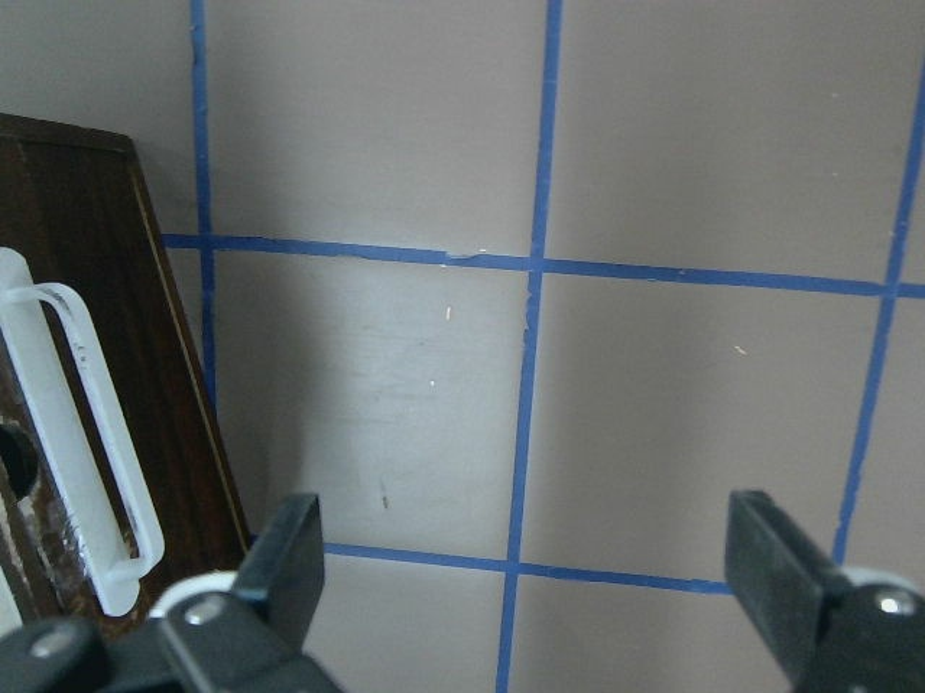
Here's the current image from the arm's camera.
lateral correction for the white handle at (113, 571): left
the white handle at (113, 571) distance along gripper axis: 18.1cm
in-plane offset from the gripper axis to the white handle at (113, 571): 21.2cm to the left, then 12.6cm down
